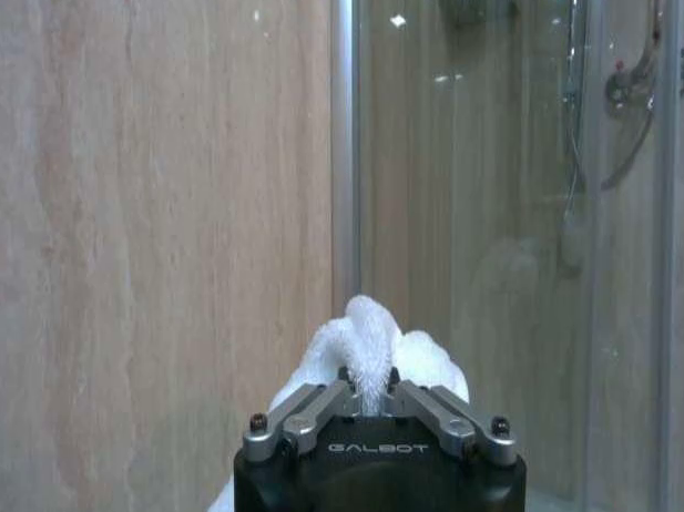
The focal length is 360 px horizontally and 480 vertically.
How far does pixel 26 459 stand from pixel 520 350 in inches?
21.41

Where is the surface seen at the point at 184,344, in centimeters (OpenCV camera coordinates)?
(-16.7, 7.0, 38.4)

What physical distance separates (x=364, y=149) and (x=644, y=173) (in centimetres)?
38.6

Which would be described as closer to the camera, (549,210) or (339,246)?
(549,210)

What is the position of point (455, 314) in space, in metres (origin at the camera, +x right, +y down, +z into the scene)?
(0.174, 0.067, 0.553)

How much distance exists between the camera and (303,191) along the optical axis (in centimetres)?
54.7

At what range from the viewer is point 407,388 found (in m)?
0.152

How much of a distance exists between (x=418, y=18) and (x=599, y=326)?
0.434 meters

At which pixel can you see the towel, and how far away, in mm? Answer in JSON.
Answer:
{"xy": [373, 351], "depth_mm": 179}

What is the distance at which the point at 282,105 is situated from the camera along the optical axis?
1.660ft

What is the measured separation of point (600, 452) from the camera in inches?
18.27

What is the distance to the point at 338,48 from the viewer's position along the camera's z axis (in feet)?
1.992

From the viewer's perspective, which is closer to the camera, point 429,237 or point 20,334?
point 20,334

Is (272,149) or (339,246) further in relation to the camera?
(339,246)

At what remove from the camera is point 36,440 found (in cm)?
27.9

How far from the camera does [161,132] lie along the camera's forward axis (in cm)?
35.7

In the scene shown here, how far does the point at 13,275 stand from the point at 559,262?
57.4 cm

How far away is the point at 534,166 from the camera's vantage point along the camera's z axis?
49.7cm
